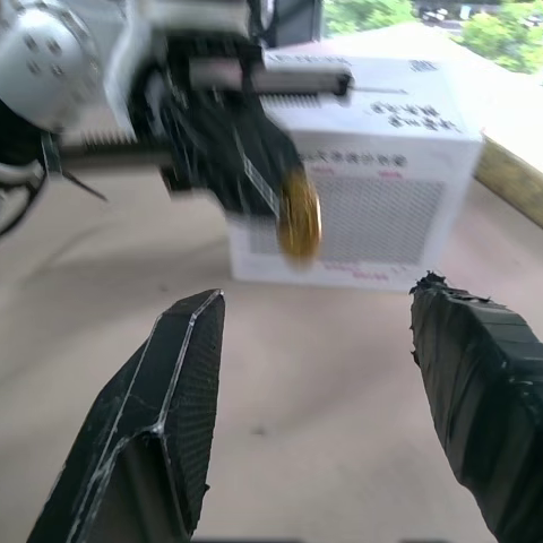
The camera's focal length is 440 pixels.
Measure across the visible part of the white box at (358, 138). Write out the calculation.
True size ≈ 20.2 cm
Endpoints: (349, 286), (364, 59)
Size in pixels = √((364 - 349)² + (286 - 59)²) = 227 px
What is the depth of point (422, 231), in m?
0.374
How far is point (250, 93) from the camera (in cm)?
19.6
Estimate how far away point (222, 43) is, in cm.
19.2
